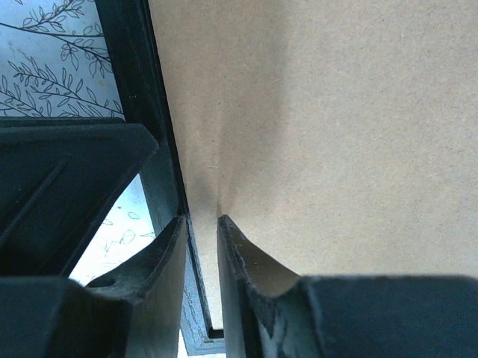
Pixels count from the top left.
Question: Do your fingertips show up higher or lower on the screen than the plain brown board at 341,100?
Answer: lower

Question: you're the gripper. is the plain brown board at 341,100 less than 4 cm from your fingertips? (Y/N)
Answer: N

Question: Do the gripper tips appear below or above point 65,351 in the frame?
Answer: above

